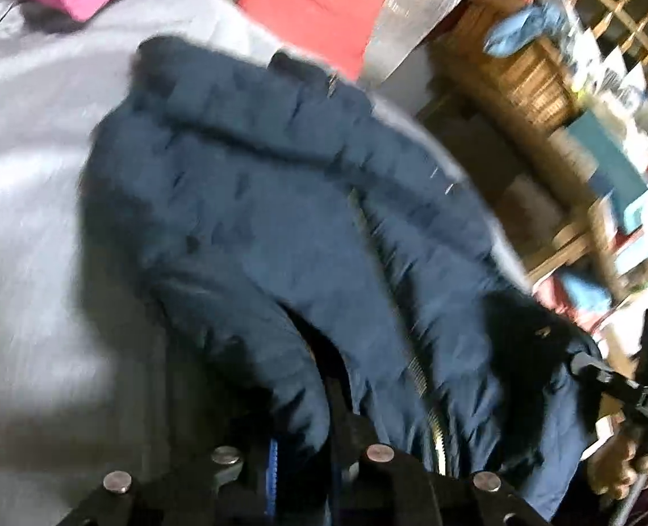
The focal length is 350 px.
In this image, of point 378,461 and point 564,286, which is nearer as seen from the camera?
point 378,461

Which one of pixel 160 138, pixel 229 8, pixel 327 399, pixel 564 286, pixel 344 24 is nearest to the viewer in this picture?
pixel 327 399

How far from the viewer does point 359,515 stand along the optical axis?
0.064 m

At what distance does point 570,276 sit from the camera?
1116 mm

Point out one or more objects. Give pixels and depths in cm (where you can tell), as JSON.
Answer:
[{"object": "red cushion", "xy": [313, 4], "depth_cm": 73.5}, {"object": "navy blue quilted puffer jacket", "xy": [273, 204]}]

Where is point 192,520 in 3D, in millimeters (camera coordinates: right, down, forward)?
(-26, 52, 53)

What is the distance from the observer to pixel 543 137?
0.677 metres

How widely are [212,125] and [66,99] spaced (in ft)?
0.462

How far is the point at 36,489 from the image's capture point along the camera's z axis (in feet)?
0.276

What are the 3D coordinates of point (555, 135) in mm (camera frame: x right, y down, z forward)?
(670, -382, 802)

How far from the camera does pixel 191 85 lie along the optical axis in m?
0.226

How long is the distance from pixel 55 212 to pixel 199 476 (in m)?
0.171

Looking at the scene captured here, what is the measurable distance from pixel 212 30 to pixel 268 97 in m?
0.374

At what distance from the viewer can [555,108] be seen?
0.749 m

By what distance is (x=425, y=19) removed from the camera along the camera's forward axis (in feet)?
2.987

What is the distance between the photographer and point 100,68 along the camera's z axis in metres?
0.266

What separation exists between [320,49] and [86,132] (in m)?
0.750

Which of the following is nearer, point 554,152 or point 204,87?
point 204,87
